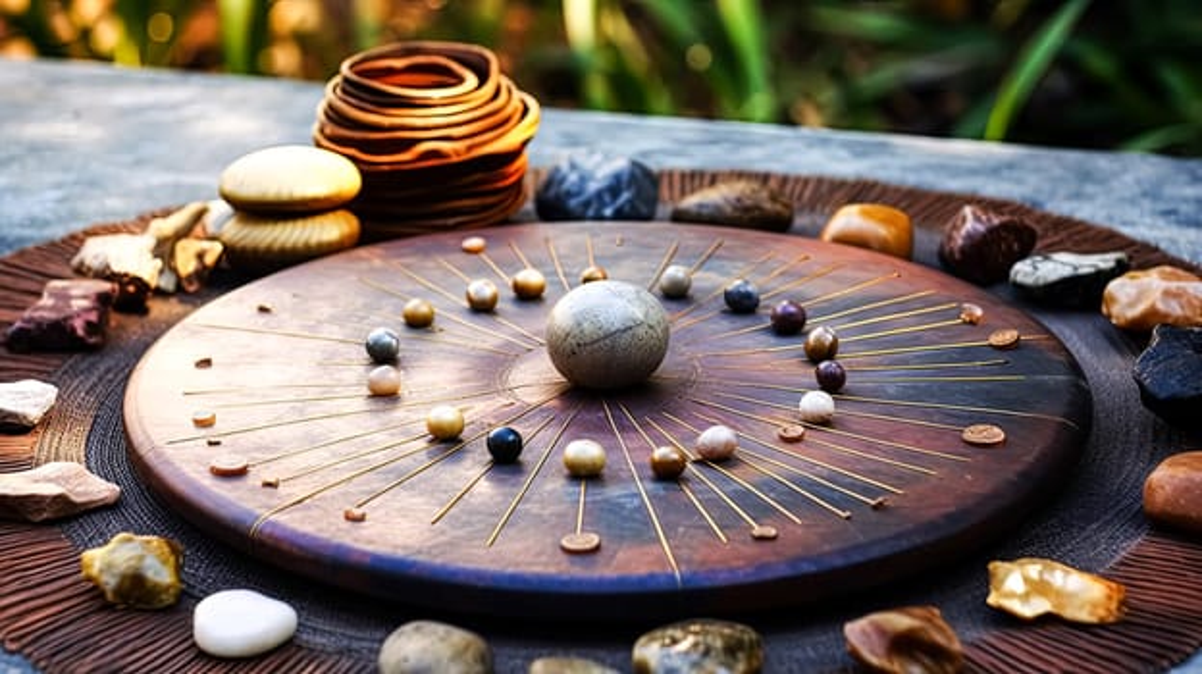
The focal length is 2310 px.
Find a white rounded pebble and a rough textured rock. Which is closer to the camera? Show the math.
White rounded pebble: at (241, 622), depth ≈ 65.8 cm
Rough textured rock: at (1068, 276), depth ≈ 86.8 cm
Comparison: 65.8 < 86.8
Answer: white rounded pebble
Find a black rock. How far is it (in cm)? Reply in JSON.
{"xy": [598, 189], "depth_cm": 94.7}
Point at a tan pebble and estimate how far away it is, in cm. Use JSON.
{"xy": [289, 180], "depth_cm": 89.0}
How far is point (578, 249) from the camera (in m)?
0.89
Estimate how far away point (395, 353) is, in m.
0.79
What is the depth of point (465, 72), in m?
0.94
